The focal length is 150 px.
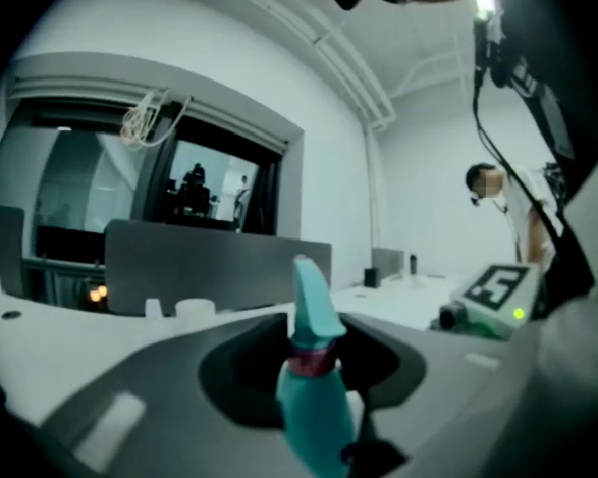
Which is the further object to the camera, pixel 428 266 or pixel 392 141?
pixel 392 141

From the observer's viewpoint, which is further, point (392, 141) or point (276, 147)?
point (392, 141)

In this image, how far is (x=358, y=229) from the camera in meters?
1.367

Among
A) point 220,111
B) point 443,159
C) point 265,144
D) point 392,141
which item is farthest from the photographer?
point 392,141

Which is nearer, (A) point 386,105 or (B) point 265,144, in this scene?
(B) point 265,144

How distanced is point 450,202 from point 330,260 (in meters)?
1.626

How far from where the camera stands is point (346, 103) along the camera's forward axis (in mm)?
1465

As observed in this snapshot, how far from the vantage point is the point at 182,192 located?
2.963 feet

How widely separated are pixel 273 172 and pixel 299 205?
15.00 inches

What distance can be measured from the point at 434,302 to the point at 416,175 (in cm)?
164.7

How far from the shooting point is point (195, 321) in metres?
0.253

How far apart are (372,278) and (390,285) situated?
0.194 meters

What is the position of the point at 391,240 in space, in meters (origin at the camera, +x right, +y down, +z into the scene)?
(1.126, 0.014, 1.684)

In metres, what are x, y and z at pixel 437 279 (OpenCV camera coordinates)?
(1.119, 0.338, 0.955)

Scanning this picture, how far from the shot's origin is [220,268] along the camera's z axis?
41.4cm

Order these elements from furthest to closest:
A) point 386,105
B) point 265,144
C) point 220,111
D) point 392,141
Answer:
point 392,141, point 386,105, point 265,144, point 220,111

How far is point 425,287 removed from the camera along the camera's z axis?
2.456ft

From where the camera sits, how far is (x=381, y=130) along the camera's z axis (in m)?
1.728

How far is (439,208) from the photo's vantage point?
1283mm

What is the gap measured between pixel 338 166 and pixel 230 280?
117.3cm

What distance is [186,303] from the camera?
0.939 ft

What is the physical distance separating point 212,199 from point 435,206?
85.54 inches

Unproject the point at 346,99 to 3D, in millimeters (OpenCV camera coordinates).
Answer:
(559, -1718, 1438)
